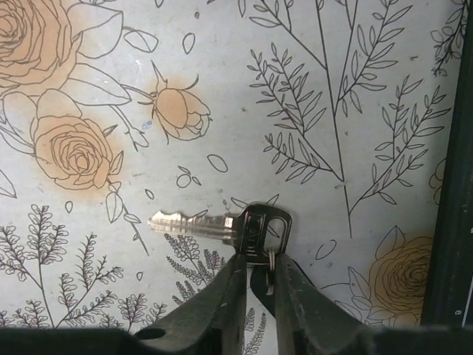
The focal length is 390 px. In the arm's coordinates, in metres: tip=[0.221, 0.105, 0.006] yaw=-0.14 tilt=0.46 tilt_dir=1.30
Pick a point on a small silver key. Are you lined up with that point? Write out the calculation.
Small silver key: at (240, 229)
Where the gripper would land: (259, 259)
Error right in the image ~ -0.007 m
Error up in the image ~ 0.013 m
Image right, in the arm's axes = (cos(yaw), sin(yaw)) = (cos(-0.14), sin(-0.14)) = (0.990, -0.140)
Image up, in the arm's axes = (-sin(yaw), cos(yaw)) = (0.140, 0.990)
Move = error right * image right + error up * image up = -0.007 * (0.990, -0.140) + 0.013 * (0.140, 0.990) = (-0.005, 0.014) m
New position = tip + move = (0.221, 0.105) + (-0.005, 0.014) = (0.216, 0.119) m
Length of the move = sqrt((-0.005)**2 + 0.014**2) = 0.015 m
Lined up (within 0.02 m)? 0.015 < 0.02, so yes
